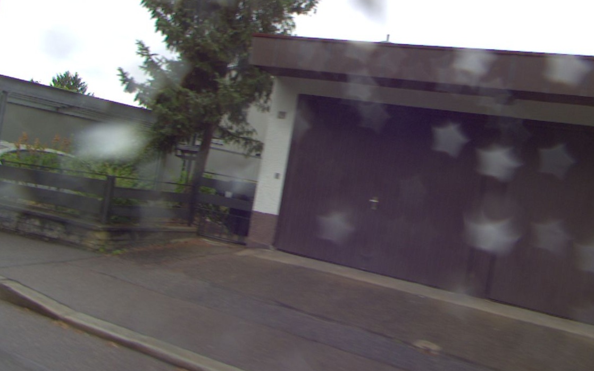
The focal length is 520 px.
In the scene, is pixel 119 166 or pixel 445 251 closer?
pixel 445 251

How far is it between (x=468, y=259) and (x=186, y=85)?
5.33 meters

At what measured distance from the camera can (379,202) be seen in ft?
23.6

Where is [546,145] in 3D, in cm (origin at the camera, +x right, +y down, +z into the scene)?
(311, -48, 624)

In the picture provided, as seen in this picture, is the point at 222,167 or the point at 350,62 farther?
the point at 222,167

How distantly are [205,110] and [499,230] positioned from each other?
4629 millimetres

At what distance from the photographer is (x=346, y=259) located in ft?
24.2

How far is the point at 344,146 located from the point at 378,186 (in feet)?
2.50

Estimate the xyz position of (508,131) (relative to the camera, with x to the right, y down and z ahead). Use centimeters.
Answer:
(270, -67, 643)

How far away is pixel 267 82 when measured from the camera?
9.52 m

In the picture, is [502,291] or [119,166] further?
[119,166]

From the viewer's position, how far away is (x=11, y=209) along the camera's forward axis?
328 inches

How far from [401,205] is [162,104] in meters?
4.28

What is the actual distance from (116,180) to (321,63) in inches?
131

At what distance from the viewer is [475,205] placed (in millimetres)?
6566

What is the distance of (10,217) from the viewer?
837 centimetres

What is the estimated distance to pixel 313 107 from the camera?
7796 mm

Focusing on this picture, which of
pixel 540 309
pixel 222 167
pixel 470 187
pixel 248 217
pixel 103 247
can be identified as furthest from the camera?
pixel 222 167

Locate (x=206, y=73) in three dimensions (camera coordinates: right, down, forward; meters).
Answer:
(-1.42, -1.71, 8.59)

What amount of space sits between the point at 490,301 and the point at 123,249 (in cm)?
488

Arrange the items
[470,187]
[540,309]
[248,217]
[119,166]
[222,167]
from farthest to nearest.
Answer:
[222,167]
[248,217]
[119,166]
[470,187]
[540,309]

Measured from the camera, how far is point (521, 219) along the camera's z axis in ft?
20.5

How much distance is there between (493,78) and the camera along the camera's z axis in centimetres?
594
